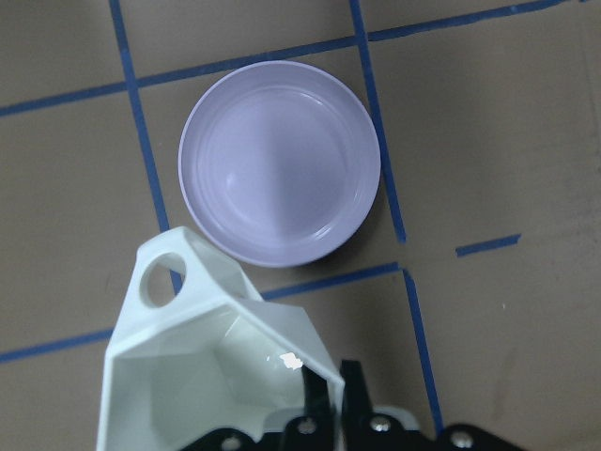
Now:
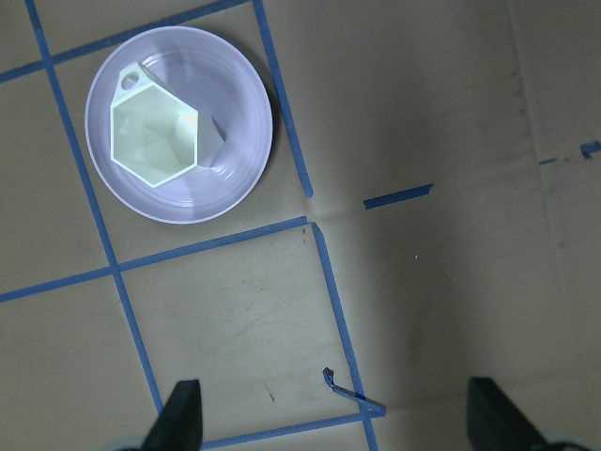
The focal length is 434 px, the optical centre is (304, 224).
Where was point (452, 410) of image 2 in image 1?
out of view
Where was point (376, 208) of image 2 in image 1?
[466, 255]
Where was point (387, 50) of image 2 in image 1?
[483, 105]
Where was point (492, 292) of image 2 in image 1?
[572, 342]
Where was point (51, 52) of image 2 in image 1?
[136, 74]
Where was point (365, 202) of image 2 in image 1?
[457, 249]
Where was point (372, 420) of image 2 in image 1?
out of view
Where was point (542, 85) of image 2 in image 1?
out of view
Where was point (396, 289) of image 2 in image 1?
[483, 339]
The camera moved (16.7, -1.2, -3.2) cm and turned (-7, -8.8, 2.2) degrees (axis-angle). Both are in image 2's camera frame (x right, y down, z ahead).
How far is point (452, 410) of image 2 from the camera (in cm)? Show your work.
Same point in image 1: out of view, so can't triangulate
Depth by eye: about 49.5 cm
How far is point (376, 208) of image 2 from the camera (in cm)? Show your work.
Same point in image 1: (466, 255)
Lens distortion: small
Without the rotation = (466, 255) rotated by (7, 8.8, -2.2) degrees = (547, 194)
Parallax in x = 547 - 376 = 171 px
Pixels from centre = 547 - 304 = 243 px
Depth = (focal length * move right - pixels from centre * move ahead) / parallax = (434 * 16.7 - 243 * (-3.2)) / 171 = (7247.8 - (-777.6)) / 171 = 8025.4 / 171 = 46.9 cm
